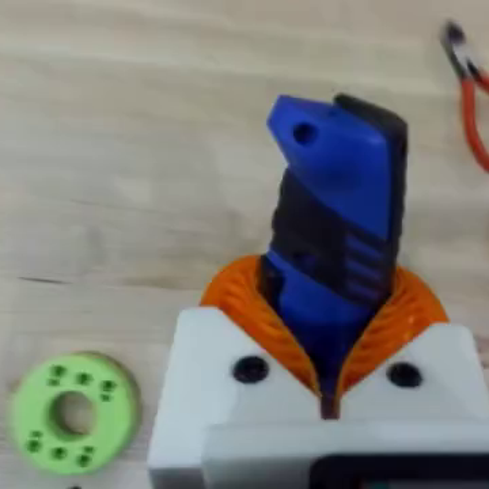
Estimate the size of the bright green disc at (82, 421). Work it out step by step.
Real size ≈ 9.0 cm
Opposite edges: (32, 371), (116, 455)
Size in the image = √((116 - 32)² + (455 - 371)²) = 119 px
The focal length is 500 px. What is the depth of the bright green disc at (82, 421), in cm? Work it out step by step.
Distance = focal length × real size / size in the image = 500 × 9.0 / 119 = 37.8 cm
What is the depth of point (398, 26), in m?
0.44
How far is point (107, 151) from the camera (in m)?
0.41
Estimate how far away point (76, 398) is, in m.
0.39
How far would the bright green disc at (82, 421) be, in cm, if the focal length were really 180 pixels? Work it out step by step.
Distance = focal length × real size / size in the image = 180 × 9.0 / 119 = 13.6 cm
